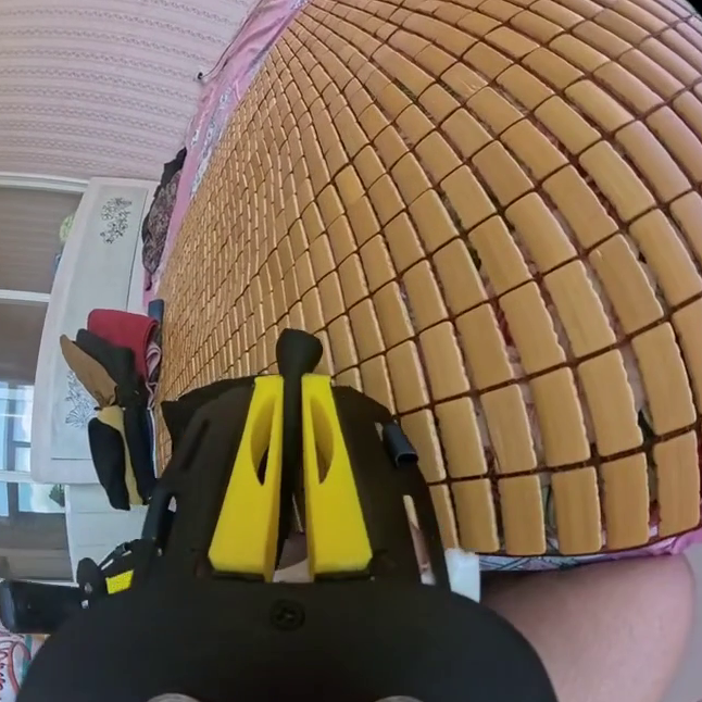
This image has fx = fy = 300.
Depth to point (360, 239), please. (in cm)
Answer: Depth: 23.3 cm.
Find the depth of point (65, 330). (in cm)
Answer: 113.4 cm or so.
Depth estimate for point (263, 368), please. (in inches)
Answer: About 13.2 in from the camera.
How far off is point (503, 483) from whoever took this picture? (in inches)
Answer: 5.4 in.
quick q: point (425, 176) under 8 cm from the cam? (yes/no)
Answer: No
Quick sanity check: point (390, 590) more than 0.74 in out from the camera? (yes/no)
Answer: Yes
